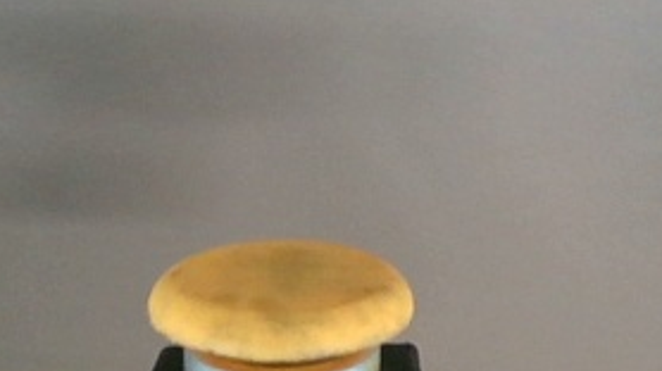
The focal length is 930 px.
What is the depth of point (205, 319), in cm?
12.8
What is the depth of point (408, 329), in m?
0.377
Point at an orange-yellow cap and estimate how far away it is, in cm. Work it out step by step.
Location: (282, 303)
Endpoints: (148, 305), (413, 305)
Apparent span = 413 − 148 = 265 px
Actual span ≈ 3.9 cm
Depth = focal length × actual span / apparent span = 930 × 3.9 / 265 = 13.7 cm
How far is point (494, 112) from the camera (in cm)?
34.2
